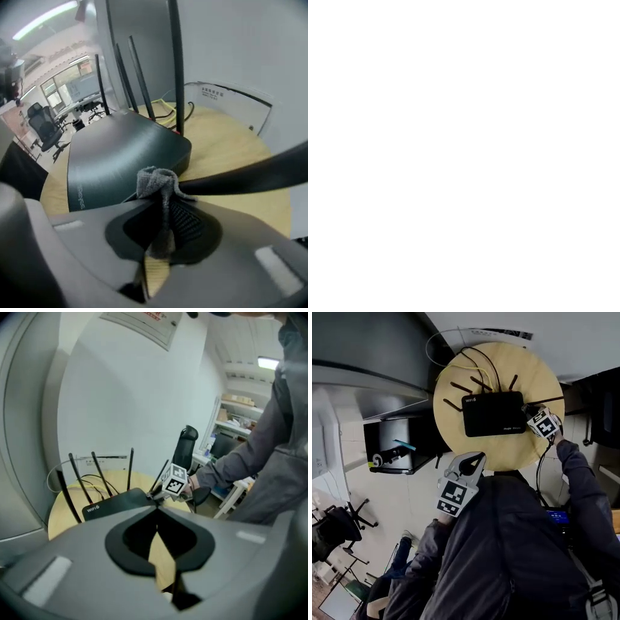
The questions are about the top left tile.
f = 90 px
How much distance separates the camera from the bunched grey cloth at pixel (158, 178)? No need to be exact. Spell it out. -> four inches
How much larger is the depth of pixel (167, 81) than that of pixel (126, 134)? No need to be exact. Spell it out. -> thirteen inches
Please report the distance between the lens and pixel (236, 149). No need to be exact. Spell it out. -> six inches
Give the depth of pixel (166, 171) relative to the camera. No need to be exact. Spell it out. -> four inches
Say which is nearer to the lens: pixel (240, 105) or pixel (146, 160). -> pixel (146, 160)
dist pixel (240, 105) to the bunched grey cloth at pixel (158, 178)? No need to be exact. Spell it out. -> twelve inches
